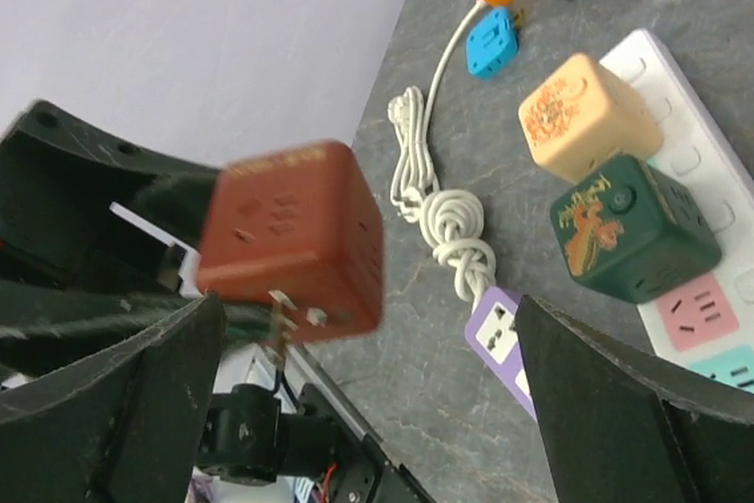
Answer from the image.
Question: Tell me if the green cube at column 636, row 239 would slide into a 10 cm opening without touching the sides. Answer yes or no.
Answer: Yes.

